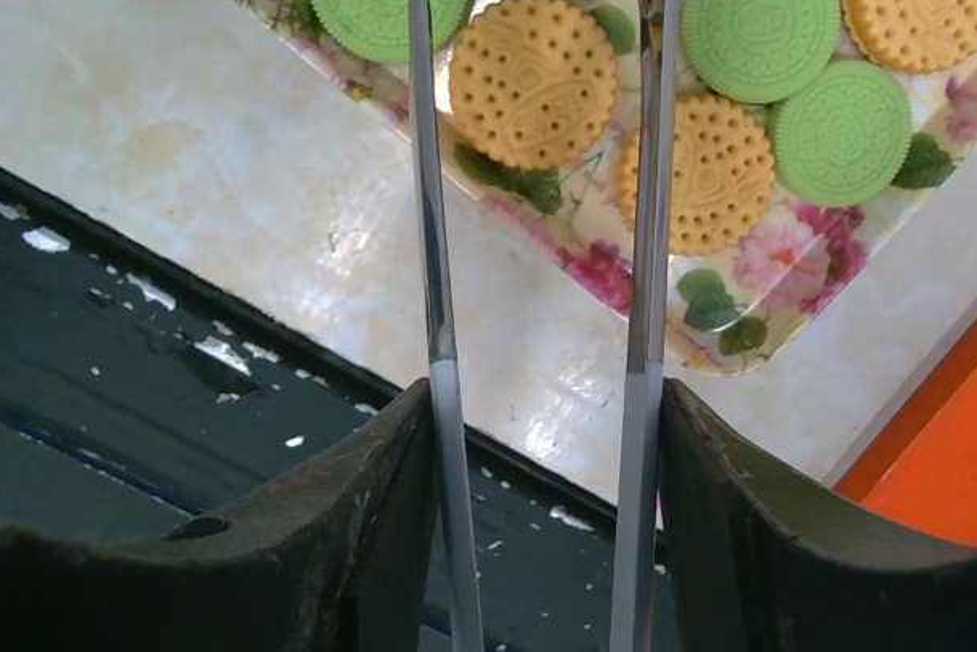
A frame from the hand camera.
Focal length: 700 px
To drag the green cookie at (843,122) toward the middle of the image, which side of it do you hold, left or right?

left

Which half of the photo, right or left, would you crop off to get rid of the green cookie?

right

